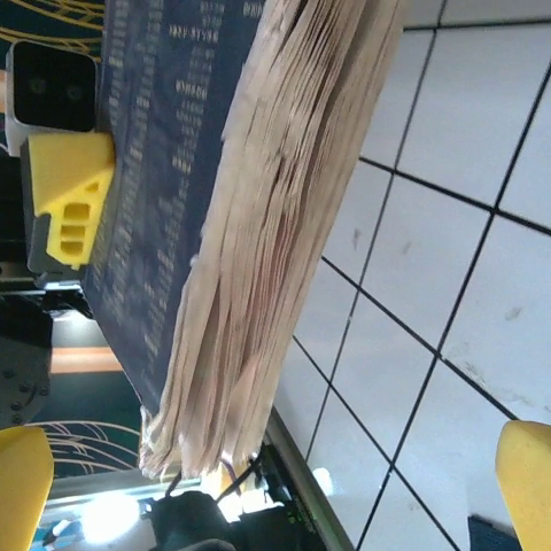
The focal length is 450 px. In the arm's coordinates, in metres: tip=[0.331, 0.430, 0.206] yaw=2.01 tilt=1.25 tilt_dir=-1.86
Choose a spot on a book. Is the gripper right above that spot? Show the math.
Book: pixel (237, 103)
Spot straight below the gripper: right of the image
Offset right in the image ≈ 0.006 m, ignoring height (the point only appears left of the landing spot because of the viewpoint)
Offset up in the image ≈ 0.074 m
Image right, in the arm's axes = (cos(yaw), sin(yaw)) = (cos(2.01), sin(2.01)) = (-0.425, 0.905)
Image up, in the arm's axes = (-sin(yaw), cos(yaw)) = (-0.905, -0.425)
Move = offset right × image right + offset up × image up = 0.006 × (-0.425, 0.905) + 0.074 × (-0.905, -0.425) = (-0.070, -0.026) m
Target = tip + move = (0.331, 0.430) + (-0.070, -0.026) = (0.261, 0.404) m
Distance to move = √((-0.070)² + (-0.026)²) = 0.075 m
Lined up (within 0.02 m)? 0.075 ≥ 0.02, so no
